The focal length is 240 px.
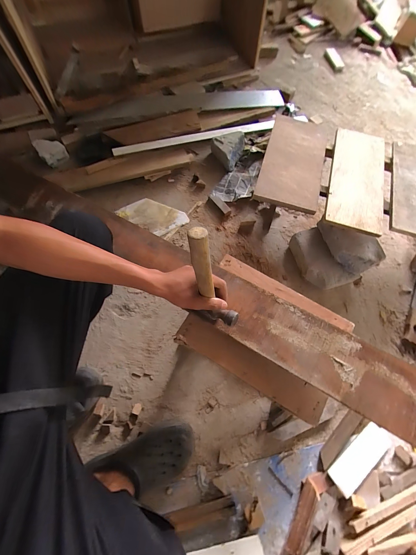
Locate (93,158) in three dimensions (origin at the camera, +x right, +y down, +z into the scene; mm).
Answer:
(-434, -448, 902)

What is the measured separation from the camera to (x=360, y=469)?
57.5 centimetres

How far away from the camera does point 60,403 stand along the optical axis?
37.0 cm

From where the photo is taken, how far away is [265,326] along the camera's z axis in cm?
47.6

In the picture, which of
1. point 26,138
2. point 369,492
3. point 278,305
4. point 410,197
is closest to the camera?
point 278,305

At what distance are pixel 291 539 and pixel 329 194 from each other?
2.774 feet

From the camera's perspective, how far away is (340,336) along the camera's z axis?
17.90 inches

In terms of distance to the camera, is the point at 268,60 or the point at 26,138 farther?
the point at 268,60

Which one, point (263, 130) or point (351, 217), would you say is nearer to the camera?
point (351, 217)

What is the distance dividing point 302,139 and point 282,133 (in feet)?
0.225

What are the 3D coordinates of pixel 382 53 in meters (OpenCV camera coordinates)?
(1.064, -1.360, 1.456)

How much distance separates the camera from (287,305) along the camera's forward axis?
488mm

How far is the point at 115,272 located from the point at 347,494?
704 millimetres

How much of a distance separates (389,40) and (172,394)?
235.1cm

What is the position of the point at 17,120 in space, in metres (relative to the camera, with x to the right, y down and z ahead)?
(-0.699, -0.573, 0.876)

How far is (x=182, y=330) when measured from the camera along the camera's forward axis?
0.504 metres

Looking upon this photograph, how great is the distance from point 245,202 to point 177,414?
2.386ft

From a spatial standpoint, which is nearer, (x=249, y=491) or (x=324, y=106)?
(x=249, y=491)

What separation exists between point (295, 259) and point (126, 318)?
0.576 m

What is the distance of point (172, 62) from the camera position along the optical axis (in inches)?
41.87

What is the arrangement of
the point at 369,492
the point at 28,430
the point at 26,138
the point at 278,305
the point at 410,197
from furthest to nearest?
the point at 26,138 > the point at 410,197 > the point at 369,492 > the point at 278,305 > the point at 28,430

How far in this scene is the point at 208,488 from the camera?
22.55 inches

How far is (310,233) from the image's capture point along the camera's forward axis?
784 mm
